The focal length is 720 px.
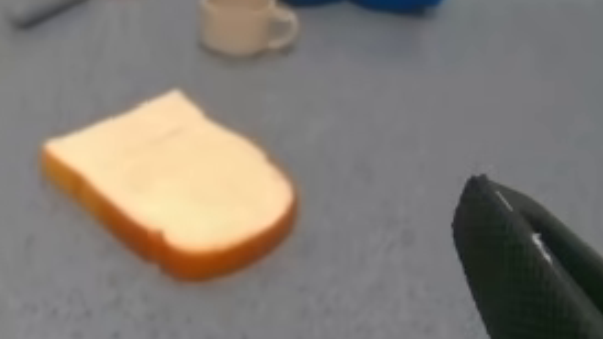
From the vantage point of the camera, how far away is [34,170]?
41.1 centimetres

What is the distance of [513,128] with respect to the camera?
21.19 inches

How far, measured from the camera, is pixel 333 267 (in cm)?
39.3

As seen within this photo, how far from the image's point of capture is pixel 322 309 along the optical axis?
0.368m

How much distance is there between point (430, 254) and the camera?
1.363ft

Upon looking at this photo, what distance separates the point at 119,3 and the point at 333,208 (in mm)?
294

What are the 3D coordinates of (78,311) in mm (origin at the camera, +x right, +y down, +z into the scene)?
(-109, 69, 334)

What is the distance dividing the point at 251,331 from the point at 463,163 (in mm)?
209

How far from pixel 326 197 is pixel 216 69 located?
156 millimetres

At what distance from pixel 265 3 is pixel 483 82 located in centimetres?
17.4

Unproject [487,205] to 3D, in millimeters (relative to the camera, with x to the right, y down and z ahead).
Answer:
(28, 6, 121)

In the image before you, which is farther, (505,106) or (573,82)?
(573,82)

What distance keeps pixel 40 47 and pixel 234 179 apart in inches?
8.76

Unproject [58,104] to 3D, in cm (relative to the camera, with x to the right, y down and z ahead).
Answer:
(-16.5, -4.5, 47.1)

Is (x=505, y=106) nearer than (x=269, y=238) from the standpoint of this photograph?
No

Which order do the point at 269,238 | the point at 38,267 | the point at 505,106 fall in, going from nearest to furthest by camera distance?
the point at 38,267 → the point at 269,238 → the point at 505,106

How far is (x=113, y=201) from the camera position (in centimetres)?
37.4

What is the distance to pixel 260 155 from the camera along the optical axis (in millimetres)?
428

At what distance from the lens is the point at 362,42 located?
607 millimetres

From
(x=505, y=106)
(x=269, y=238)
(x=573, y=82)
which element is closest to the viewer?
(x=269, y=238)

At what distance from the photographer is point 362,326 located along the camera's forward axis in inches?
14.30

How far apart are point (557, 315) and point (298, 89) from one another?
443 millimetres
